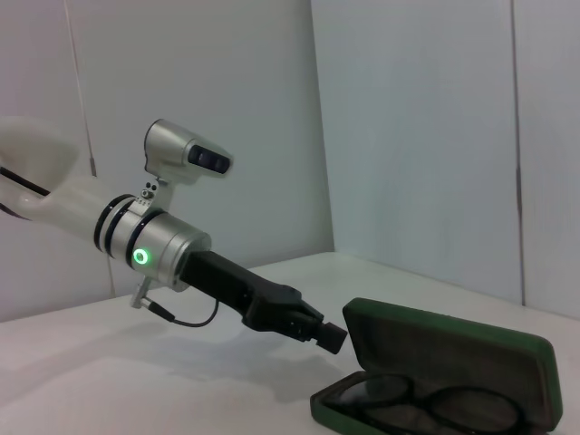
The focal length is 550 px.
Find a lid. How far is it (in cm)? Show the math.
Location: (444, 351)
Opposite edges: (345, 319), (559, 389)
Size in pixels = √((559 - 345)² + (389 - 319)²) = 225 px
True size ≈ 15.5 cm
Depth = focal length · true size / size in pixels = 550 · 15.5 / 225 = 37.9 cm
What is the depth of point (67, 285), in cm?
78.1
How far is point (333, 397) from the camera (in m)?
0.43
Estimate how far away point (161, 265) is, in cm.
42.7
